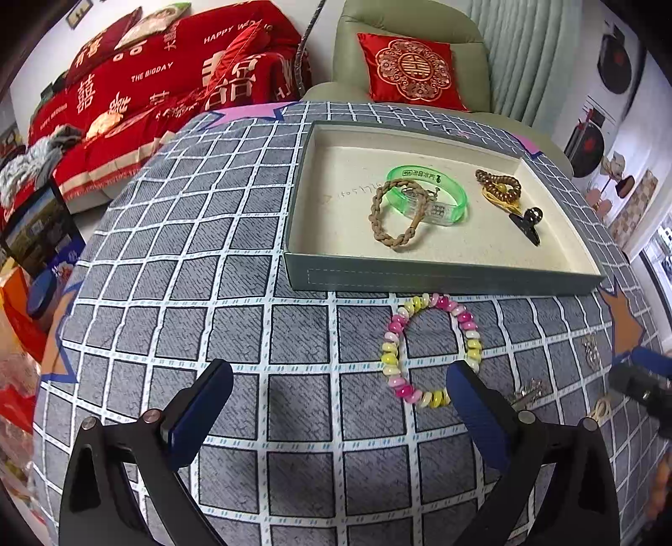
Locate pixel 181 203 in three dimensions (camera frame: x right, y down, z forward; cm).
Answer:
(-15.7, -8.4, 21.4)

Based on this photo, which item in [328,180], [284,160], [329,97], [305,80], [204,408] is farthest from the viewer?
[305,80]

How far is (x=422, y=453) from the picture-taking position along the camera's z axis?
111 mm

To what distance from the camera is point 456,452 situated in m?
0.111

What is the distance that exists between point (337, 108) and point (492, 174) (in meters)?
0.294

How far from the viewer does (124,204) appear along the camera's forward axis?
215 millimetres

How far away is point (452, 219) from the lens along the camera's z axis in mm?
199

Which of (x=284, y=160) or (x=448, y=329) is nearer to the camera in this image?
(x=448, y=329)

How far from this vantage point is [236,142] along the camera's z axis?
29.1cm

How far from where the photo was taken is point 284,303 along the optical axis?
15.7 cm

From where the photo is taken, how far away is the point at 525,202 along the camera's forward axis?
9.83 inches

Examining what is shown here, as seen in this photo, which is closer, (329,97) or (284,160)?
(284,160)

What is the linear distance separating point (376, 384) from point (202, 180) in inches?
10.28

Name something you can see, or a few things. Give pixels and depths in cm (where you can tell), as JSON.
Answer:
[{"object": "grey-green tray", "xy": [441, 279], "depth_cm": 15.1}, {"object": "grey checked cloth", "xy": [252, 252], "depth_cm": 18.1}, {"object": "red cushion", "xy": [414, 72], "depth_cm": 71.0}, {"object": "pink-yellow bead bracelet", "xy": [431, 349]}, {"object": "green bangle", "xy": [426, 195]}, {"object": "black clip", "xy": [527, 223], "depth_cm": 20.1}]

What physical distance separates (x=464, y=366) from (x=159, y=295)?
0.636ft

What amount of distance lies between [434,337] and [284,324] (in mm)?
91

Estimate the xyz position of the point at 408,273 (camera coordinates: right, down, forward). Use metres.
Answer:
(0.040, -0.008, 0.147)

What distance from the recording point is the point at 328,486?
101mm
